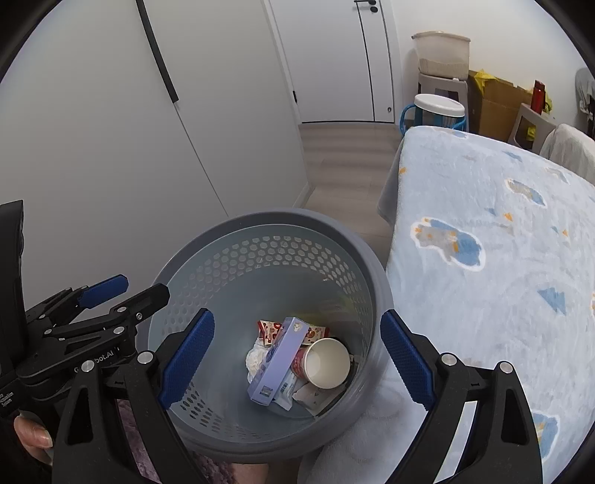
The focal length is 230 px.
depth at the red snack packet located at <270, 330>: 37.3 cm.
closer: the light blue blanket located at <483, 242> or the surface at <177, 381>: The surface at <177, 381>.
depth to the surface at <137, 171>: 32.8 cm.
the surface at <199, 327> distance from lens: 9.3 cm.
the surface at <424, 306> depth from viewpoint: 16.8 cm.
the surface at <311, 145> or the surface at <470, 379> in front: The surface at <470, 379>.
sensor-to-surface at <229, 230> distance: 27.9 cm.
